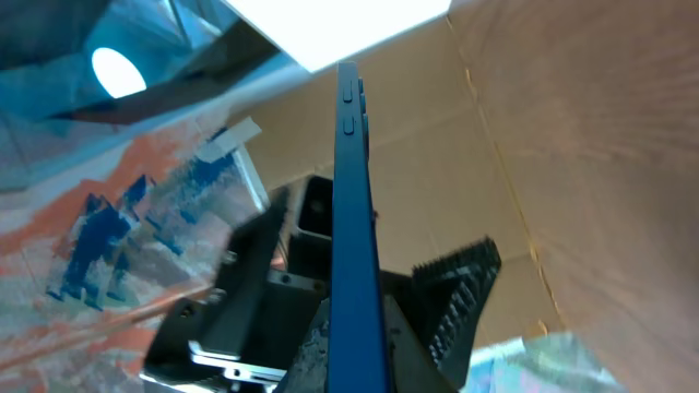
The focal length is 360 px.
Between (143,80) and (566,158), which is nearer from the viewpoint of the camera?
(566,158)

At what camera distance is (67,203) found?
1.019 meters

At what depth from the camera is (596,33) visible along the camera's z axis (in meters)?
0.338

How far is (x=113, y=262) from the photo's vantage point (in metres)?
1.021

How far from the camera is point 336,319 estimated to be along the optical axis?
6.8 centimetres

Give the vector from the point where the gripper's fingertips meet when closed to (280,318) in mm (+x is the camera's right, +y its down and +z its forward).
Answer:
(-35, 30, 92)

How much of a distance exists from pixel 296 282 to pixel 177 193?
874mm

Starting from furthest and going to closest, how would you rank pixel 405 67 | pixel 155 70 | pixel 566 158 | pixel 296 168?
1. pixel 296 168
2. pixel 405 67
3. pixel 155 70
4. pixel 566 158

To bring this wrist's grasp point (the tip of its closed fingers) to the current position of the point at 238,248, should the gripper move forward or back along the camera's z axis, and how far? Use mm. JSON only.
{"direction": "forward", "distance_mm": 71}

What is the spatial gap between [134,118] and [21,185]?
0.446 m

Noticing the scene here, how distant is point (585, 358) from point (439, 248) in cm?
45.1

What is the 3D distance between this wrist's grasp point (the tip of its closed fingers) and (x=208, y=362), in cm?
9.4

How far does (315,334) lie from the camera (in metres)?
0.075

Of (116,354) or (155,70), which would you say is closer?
(155,70)

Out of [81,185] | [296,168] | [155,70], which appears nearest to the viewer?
[155,70]

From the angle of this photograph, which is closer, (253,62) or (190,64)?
(190,64)

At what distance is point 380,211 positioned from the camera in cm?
89.6

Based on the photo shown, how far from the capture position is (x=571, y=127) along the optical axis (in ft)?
1.486

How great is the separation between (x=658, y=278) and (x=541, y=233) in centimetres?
36.5

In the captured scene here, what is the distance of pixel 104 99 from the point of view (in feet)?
2.600

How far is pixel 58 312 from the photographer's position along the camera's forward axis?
1.069m

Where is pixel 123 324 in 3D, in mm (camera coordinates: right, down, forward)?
(-660, 387, 1043)

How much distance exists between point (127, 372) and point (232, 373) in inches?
46.68

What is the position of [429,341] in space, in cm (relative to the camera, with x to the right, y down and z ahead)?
(4.2, 7.4, 17.9)

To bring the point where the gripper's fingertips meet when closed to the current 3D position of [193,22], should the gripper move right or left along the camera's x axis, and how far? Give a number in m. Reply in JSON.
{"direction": "left", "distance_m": 0.280}

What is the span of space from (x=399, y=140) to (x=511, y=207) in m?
0.314

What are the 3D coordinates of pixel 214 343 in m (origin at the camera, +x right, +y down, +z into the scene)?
(-0.056, 0.064, 0.151)
